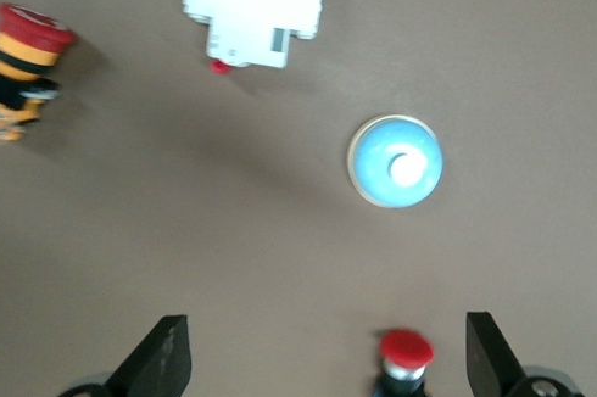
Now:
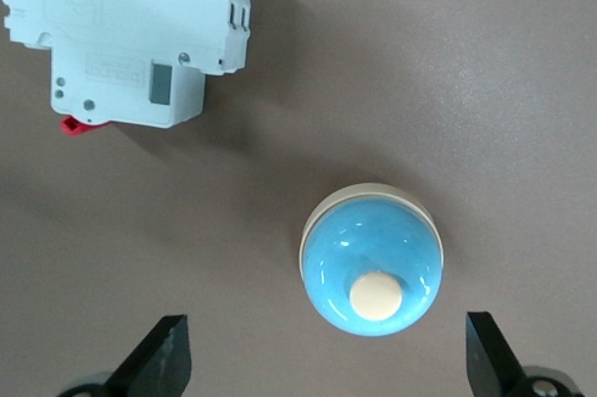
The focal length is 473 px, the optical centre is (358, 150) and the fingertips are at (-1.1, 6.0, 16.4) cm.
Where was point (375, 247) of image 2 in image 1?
[404, 144]
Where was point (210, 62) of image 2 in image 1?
[309, 26]
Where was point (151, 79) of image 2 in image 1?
[272, 37]
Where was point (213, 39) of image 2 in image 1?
[312, 13]
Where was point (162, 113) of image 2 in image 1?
[278, 57]
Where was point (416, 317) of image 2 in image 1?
[429, 190]
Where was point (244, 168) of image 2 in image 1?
[311, 104]
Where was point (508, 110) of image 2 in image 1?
[476, 68]
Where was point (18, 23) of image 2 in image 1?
[194, 2]
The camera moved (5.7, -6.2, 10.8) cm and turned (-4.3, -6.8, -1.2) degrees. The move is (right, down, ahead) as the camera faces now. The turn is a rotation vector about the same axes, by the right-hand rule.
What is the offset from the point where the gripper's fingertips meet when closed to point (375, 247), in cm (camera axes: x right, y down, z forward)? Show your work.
In image 1: (404, 144)
Lens distortion: small
With the camera's turn undone = (404, 144) rotated by (4.3, 6.8, 1.2) degrees = (462, 109)
Disparity in y = 109 - 247 = -138 px
Pixels from centre = 109 - 150 = -41 px
Depth = (focal length * move down - pixels from centre * move ahead) / disparity = (473 * (-6.2) - (-41) * 10.8) / (-138) = (-2932.6 - (-442.8)) / (-138) = -2489.8 / (-138) = 18.0 cm
Right of the camera = (x - centre x) * depth / focal length = (375 - 358) * 18.0 / 473 = 0.6 cm
Down from the camera = (y - centre y) * depth / focal length = (247 - 150) * 18.0 / 473 = 3.7 cm
From the fingertips = (right, down, depth) - fingertips = (0.6, 3.7, 18.0) - (-1.1, 6.0, 16.4) = (1.7, -2.3, 1.6) cm
Would closing now pinch that exact spot? no
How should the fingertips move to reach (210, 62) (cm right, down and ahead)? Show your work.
In image 1: (309, 26)
Lens distortion: small
With the camera's turn undone = (309, 26) rotated by (4.3, 6.8, 1.2) degrees = (368, -13)
Disparity in x = 368 - 210 = 158 px
Pixels from centre = 368 - 358 = 10 px
Depth = (focal length * move right - pixels from centre * move ahead) / disparity = (473 * 5.7 - 10 * 10.8) / 158 = (2696.1 - 108) / 158 = 2588.1 / 158 = 16.4 cm
Right of the camera = (x - centre x) * depth / focal length = (210 - 358) * 16.4 / 473 = -5.1 cm
Down from the camera = (y - centre y) * depth / focal length = (62 - 150) * 16.4 / 473 = -3.1 cm
From the fingertips = (right, down, depth) - fingertips = (-5.1, -3.1, 16.4) - (-1.1, 6.0, 16.4) = (-4.0, -9.1, 0.0) cm
Would closing now pinch that exact spot? no
